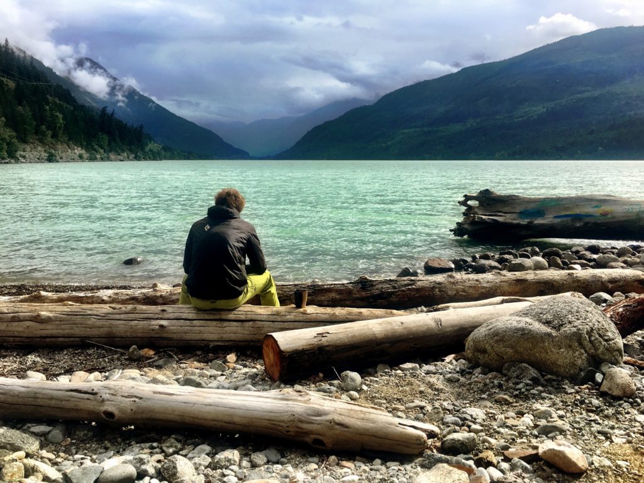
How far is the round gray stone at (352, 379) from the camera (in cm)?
532.0
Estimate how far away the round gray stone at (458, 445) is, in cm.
393.6
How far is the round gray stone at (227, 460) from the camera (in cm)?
384.6
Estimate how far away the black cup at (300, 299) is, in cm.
668.8
